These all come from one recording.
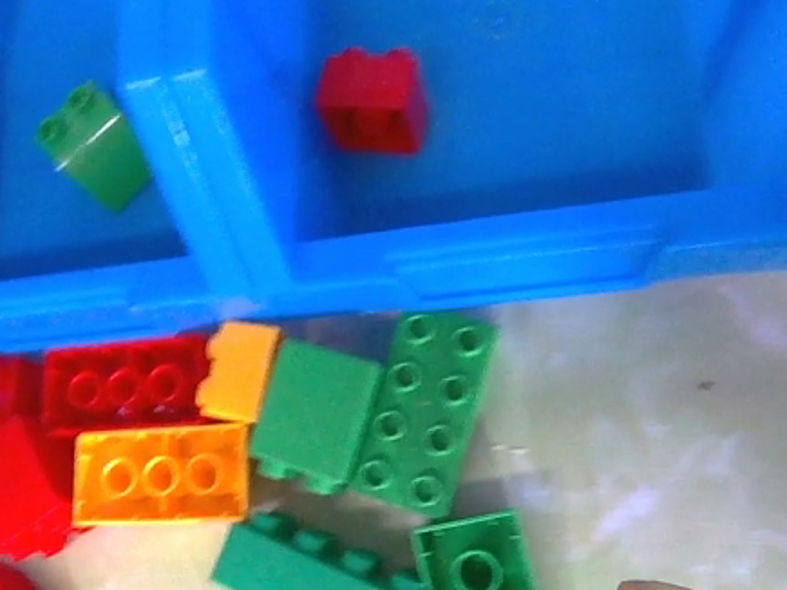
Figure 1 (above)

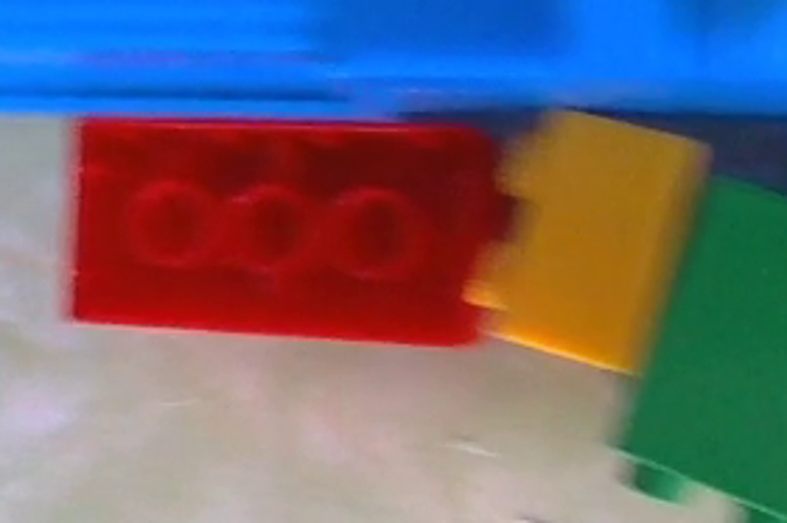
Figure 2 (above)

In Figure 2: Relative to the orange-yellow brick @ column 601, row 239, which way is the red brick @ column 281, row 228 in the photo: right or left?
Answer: left
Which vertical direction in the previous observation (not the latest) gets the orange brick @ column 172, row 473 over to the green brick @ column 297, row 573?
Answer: down
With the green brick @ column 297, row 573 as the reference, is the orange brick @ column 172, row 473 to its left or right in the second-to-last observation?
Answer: left
